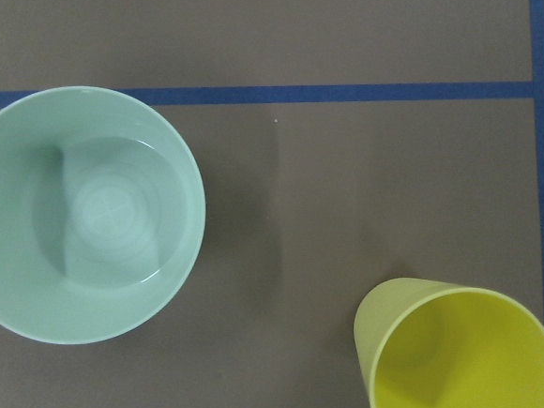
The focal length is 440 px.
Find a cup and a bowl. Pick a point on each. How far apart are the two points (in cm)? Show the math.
Cup: pixel (445, 348), depth: about 24.1 cm
Bowl: pixel (96, 204), depth: about 24.5 cm
Difference in the image plane: about 21.0 cm
Depth difference = 24.5 - 24.1 = 0.4 cm
Total distance = sqrt(difference in the image plane^2 + depth difference^2) = sqrt(21.0^2 + 0.4^2) = 21.0 cm
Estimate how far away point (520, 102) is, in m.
0.258
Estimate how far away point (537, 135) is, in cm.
25.7
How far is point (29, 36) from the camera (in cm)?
24.8
